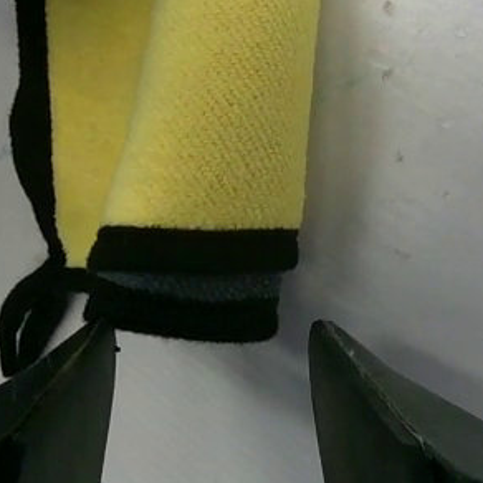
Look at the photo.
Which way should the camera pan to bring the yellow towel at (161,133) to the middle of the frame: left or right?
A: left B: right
A

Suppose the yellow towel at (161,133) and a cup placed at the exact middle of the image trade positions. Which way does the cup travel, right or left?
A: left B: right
A

